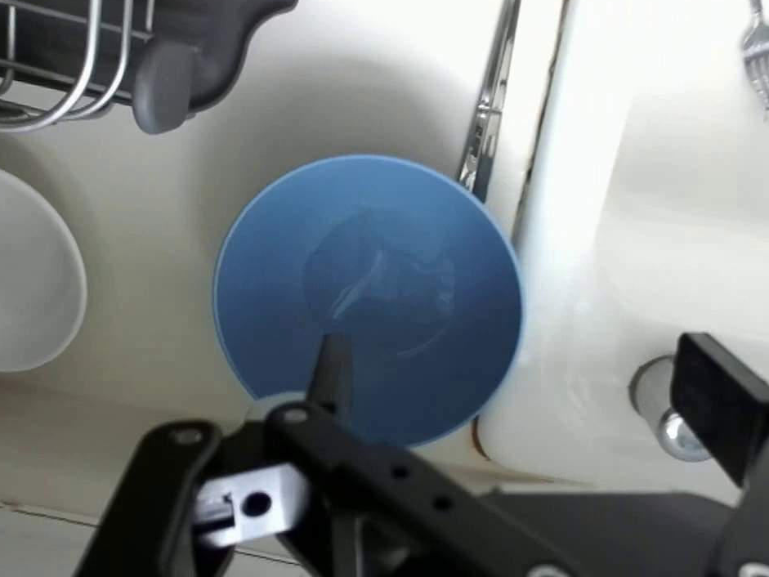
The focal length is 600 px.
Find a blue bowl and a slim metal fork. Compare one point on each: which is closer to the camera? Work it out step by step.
Blue bowl: pixel (414, 390), depth ~ 37.3 cm
Slim metal fork: pixel (762, 49), depth ~ 48.2 cm
Comparison: 37.3 < 48.2
Closer to the camera: blue bowl
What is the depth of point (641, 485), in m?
0.401
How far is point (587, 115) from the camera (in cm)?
33.6
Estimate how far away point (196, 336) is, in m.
0.410
